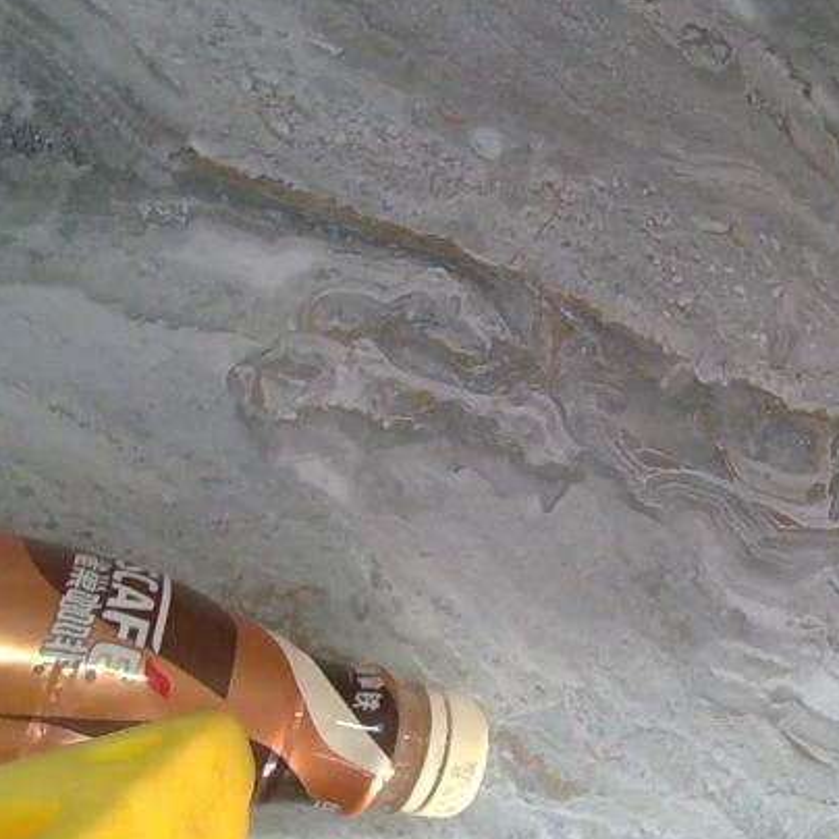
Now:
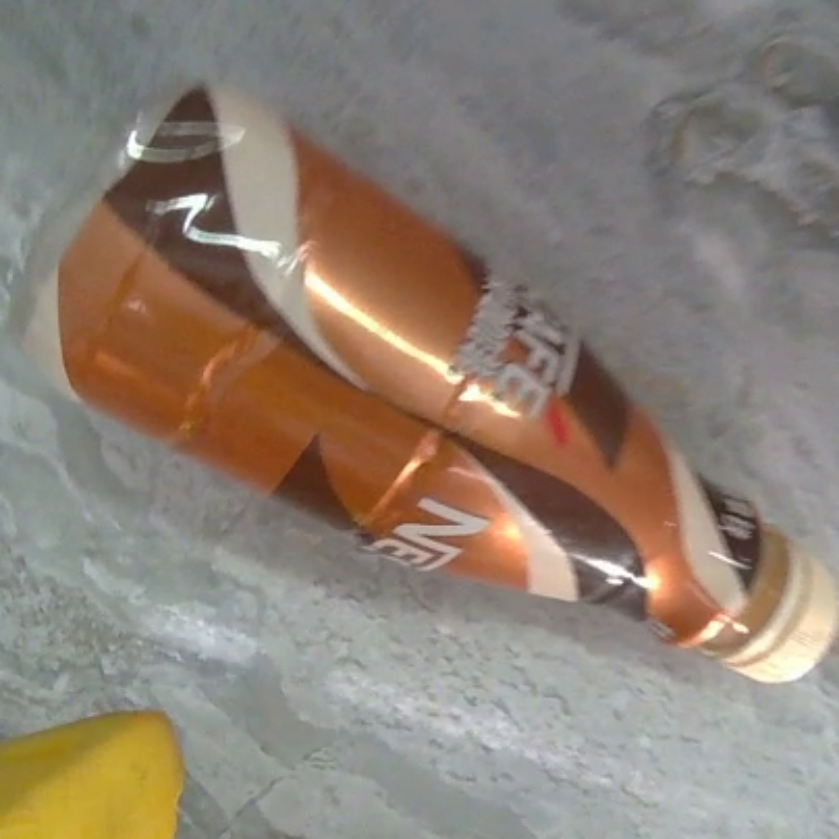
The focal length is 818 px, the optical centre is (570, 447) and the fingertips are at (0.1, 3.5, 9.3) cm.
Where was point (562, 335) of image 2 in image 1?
[153, 600]
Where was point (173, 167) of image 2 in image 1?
out of view
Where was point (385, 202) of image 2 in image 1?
out of view
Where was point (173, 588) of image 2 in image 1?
out of view
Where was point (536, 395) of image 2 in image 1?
[130, 660]
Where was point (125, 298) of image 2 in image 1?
out of view
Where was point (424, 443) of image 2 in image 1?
[29, 734]
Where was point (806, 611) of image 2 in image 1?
[450, 748]
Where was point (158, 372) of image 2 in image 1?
out of view
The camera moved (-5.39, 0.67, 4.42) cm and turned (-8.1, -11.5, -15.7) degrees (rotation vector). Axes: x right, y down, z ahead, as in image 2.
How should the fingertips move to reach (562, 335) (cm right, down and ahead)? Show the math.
Same point in image 1: (153, 600)
Lens distortion: small
With the camera's turn undone = (153, 600) rotated by (8.1, 11.5, 15.7) degrees = (336, 390)
Disparity in x = 336 - 562 = -226 px
Pixels from centre = 336 - 570 = -234 px
Depth = (focal length · move right - pixels from centre · move ahead) / disparity = (818 · (-5.39) - (-234) · 4.42) / (-226) = (-4409.02 - (-1034.28)) / (-226) = -3374.74 / (-226) = 14.9 cm
Right of the camera = (x - centre x) · depth / focal length = (562 - 570) · 14.9 / 818 = -0.1 cm
Down from the camera = (y - centre y) · depth / focal length = (335 - 447) · 14.9 / 818 = -2.0 cm
From the fingertips = (right, down, depth) - fingertips = (-0.1, -2.0, 14.9) - (0.1, 3.5, 9.3) = (-0.2, -5.5, 5.6) cm
Would the fingertips close on that exact spot? no
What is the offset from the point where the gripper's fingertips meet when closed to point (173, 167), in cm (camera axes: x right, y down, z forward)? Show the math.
Same point in image 1: out of view, so can't triangulate
Estimated depth ≈ 11.6 cm
Right of the camera = (x - centre x) · depth / focal length = (173 - 570) · 11.6 / 818 = -5.6 cm
Down from the camera = (y - centre y) · depth / focal length = (167 - 447) · 11.6 / 818 = -4.0 cm
From the fingertips = (right, down, depth) - fingertips = (-5.6, -4.0, 11.6) - (0.1, 3.5, 9.3) = (-5.7, -7.5, 2.3) cm
Would the fingertips close on that exact spot? no
